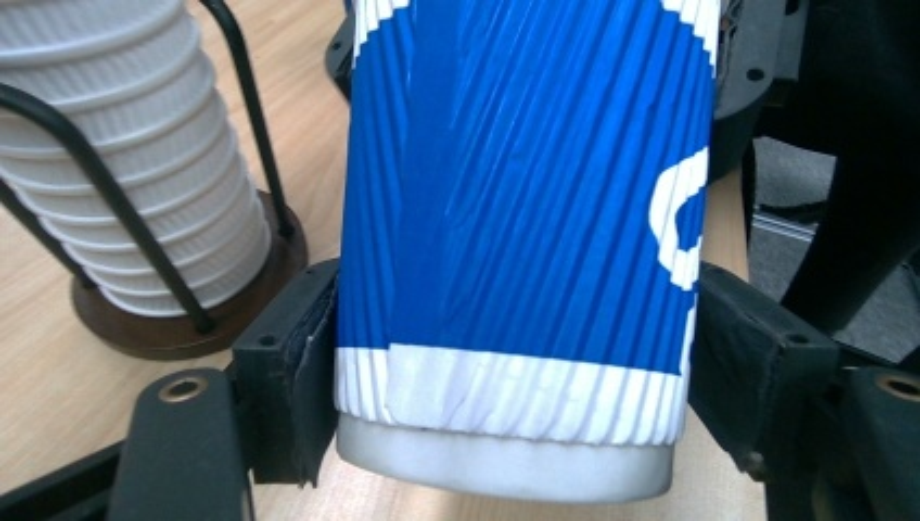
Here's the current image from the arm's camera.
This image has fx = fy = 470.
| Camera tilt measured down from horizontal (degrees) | 50° |
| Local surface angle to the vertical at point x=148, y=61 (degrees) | 4° |
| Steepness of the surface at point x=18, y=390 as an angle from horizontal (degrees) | 0° |
